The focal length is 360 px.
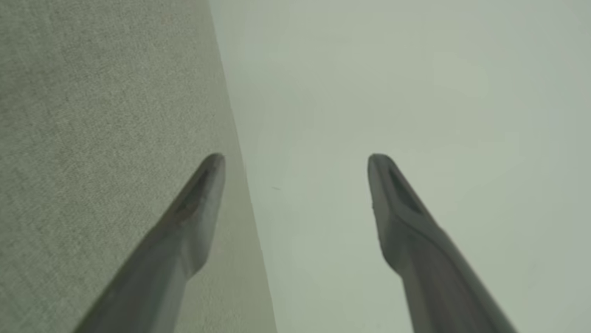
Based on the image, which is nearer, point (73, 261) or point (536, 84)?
point (73, 261)

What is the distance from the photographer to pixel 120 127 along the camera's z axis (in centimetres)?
18.4

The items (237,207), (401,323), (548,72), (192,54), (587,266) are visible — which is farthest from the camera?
(401,323)

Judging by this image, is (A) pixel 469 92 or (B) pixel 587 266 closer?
(A) pixel 469 92

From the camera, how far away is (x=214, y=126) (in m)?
0.312

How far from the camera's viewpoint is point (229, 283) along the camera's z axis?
345 millimetres

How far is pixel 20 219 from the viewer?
13.3 centimetres

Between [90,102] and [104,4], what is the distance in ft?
0.171

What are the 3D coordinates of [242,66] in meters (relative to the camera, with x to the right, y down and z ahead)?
(-0.081, -0.151, 0.538)

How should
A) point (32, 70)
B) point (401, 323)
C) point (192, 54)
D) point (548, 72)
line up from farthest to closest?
point (401, 323) > point (548, 72) > point (192, 54) > point (32, 70)

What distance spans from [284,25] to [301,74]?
77mm

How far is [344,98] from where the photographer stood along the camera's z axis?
55.0 centimetres

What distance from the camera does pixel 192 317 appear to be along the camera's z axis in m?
0.265

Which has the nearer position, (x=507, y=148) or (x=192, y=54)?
(x=192, y=54)

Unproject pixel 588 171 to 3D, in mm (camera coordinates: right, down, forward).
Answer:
(472, 9, 582)

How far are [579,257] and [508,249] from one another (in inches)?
5.32

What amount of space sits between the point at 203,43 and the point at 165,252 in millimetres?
262

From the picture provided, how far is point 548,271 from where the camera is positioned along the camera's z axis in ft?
2.346

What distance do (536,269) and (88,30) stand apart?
83.1cm

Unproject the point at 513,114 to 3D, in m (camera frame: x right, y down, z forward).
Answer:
(0.328, -0.078, 0.541)

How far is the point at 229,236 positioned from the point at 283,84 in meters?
0.279

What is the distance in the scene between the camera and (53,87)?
0.472ft

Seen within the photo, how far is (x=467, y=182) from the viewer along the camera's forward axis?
0.615 metres
